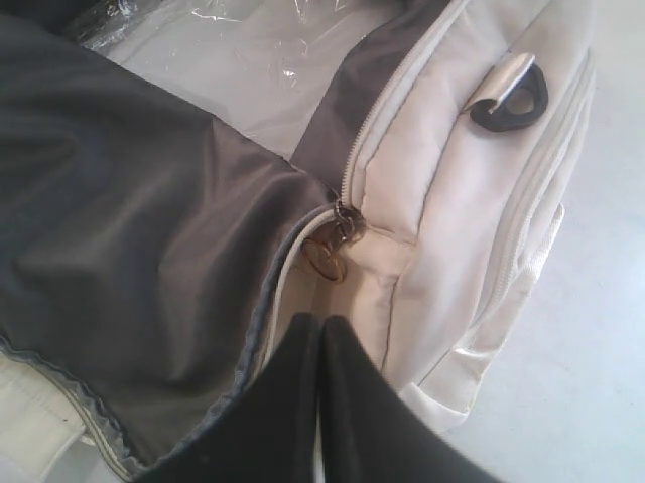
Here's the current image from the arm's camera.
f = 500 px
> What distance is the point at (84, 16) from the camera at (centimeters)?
40.0 cm
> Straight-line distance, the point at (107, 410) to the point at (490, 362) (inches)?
10.0 in
